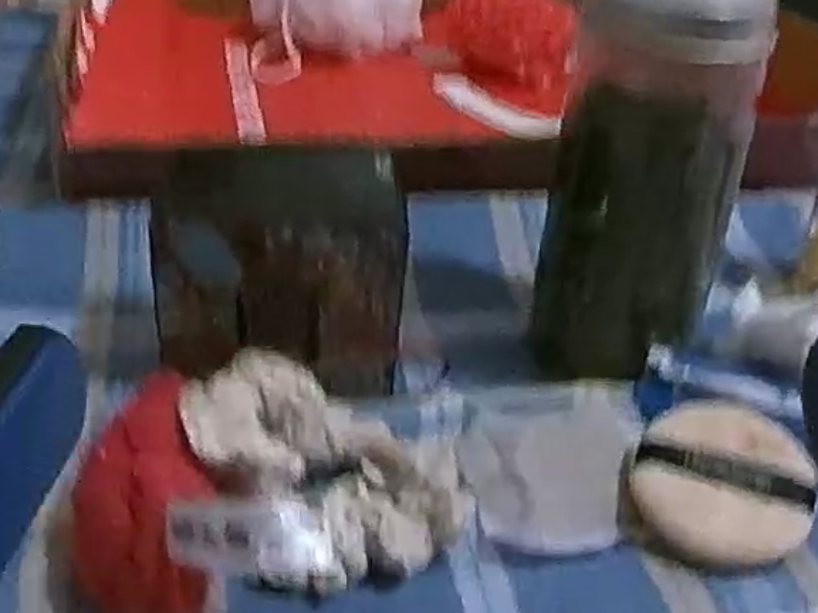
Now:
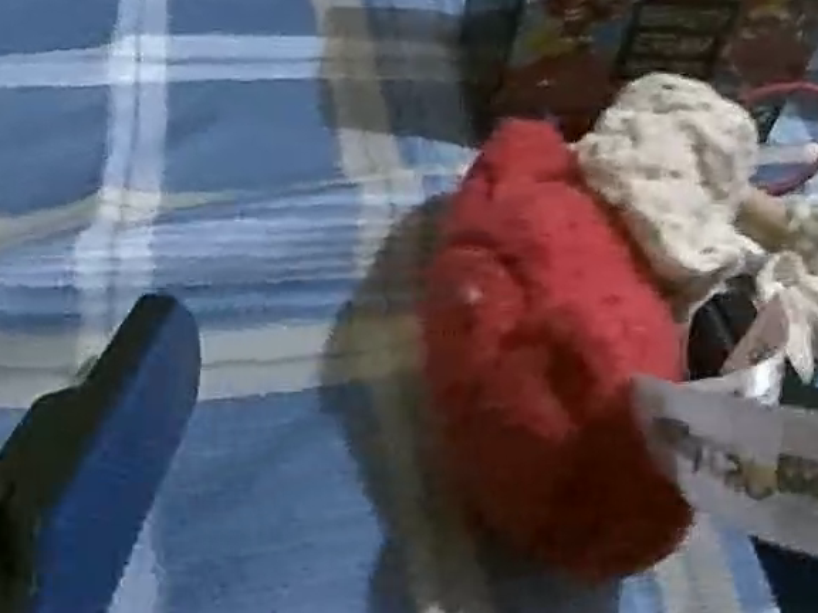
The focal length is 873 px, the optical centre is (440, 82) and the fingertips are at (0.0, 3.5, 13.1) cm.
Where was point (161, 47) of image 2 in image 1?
out of view
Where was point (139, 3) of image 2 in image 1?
out of view
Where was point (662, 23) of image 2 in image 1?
[264, 308]
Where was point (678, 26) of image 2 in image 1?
[276, 310]
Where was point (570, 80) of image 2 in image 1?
[208, 347]
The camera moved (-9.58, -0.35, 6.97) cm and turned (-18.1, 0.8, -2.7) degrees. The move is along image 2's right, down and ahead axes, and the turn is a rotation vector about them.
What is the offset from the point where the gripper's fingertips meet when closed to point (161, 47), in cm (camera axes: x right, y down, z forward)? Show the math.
Same point in image 1: out of view, so can't triangulate
Estimated depth ≈ 18.6 cm
Right of the camera ≈ -6.2 cm
Down from the camera ≈ -0.8 cm
Offset = (right, down, depth) - fingertips = (-6.2, -0.8, 18.6) - (0.0, 3.5, 13.1) = (-6.2, -4.3, 5.5) cm
Between the fingers? no
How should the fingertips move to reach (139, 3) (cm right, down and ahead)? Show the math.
Same point in image 1: out of view, so can't triangulate
Estimated depth ≈ 19.6 cm
Right of the camera ≈ -7.1 cm
Down from the camera ≈ -1.9 cm
Offset = (right, down, depth) - fingertips = (-7.1, -1.9, 19.6) - (0.0, 3.5, 13.1) = (-7.1, -5.4, 6.5) cm
Between the fingers? no
